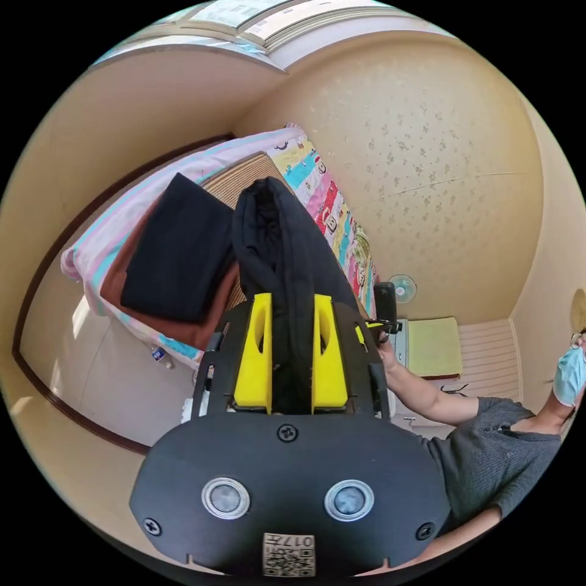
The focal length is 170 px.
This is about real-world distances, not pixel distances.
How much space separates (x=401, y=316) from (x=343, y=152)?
101.09 inches

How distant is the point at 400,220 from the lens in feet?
4.59

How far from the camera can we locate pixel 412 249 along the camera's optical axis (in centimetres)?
161.1

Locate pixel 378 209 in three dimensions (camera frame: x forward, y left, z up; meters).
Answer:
(1.397, -0.786, 0.856)

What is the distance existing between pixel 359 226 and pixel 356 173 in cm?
54.7

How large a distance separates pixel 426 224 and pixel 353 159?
0.94m

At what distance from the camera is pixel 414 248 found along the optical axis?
62.50 inches

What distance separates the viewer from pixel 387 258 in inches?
72.09

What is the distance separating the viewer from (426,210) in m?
1.20

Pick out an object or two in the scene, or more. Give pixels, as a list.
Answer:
- black pants [281, 244]

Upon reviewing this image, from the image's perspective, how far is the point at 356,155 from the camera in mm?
1058

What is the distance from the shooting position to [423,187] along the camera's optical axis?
3.437ft

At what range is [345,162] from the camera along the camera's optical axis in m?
1.13

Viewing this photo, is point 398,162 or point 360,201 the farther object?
point 360,201

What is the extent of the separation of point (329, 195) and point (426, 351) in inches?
105.13

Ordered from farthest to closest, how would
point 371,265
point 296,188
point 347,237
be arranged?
point 371,265, point 347,237, point 296,188

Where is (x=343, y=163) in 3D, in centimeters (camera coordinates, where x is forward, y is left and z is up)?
(114.9, -39.5, 113.6)

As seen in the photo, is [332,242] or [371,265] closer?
[332,242]
